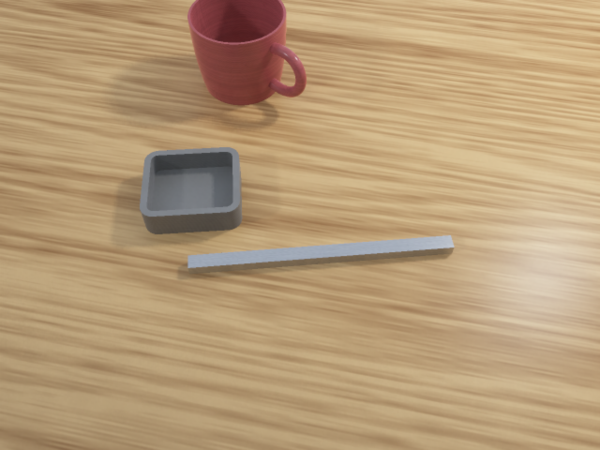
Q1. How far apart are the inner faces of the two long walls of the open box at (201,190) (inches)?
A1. 2.3 inches

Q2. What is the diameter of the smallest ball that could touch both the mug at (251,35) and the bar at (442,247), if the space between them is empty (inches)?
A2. 6.0 inches

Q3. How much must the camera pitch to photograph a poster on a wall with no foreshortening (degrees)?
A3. 54°

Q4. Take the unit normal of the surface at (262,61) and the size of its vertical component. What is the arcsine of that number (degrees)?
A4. 3°

